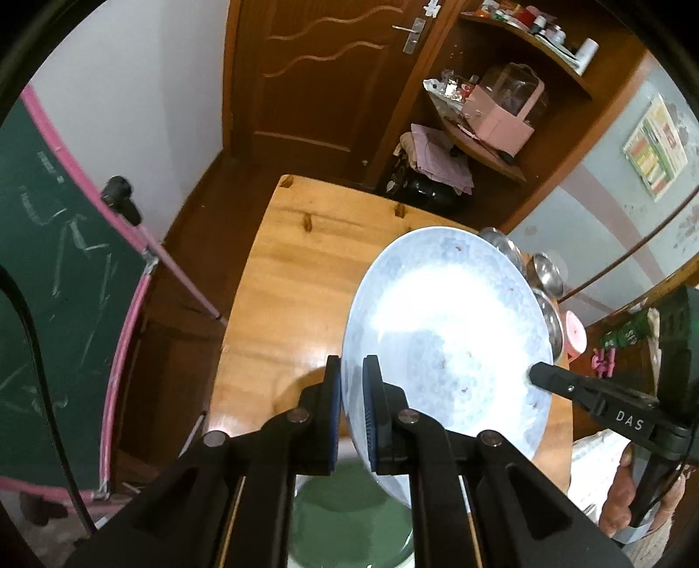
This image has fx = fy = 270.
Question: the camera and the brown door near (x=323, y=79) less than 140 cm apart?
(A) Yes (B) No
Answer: (A)

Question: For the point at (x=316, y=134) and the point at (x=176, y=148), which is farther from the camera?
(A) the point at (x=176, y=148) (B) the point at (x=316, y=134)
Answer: (B)

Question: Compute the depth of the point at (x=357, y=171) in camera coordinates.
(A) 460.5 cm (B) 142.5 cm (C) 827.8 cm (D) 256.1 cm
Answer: (B)

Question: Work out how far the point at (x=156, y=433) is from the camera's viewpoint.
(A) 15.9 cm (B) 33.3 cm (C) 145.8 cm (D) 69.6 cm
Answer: (D)

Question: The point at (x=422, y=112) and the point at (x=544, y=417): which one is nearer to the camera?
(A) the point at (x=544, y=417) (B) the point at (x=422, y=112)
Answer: (A)

